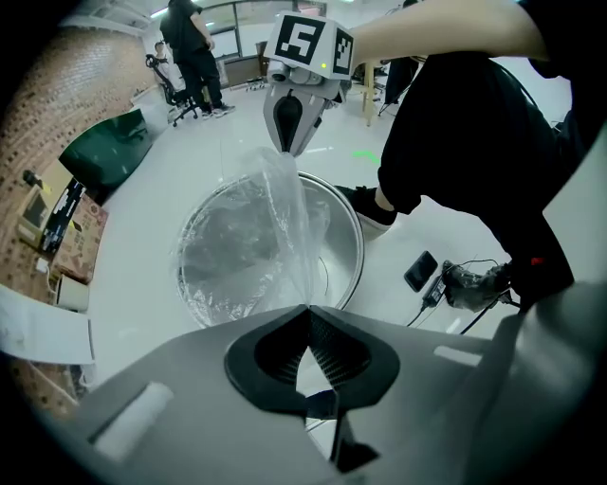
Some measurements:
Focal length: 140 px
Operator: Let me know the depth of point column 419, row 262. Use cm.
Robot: 45.5
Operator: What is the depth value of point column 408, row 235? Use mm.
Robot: 514
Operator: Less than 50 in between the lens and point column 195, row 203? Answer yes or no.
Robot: Yes.
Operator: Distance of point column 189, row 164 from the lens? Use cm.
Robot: 72.6
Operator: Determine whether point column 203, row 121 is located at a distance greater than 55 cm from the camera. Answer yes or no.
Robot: Yes.
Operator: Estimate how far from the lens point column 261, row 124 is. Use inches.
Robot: 36.3
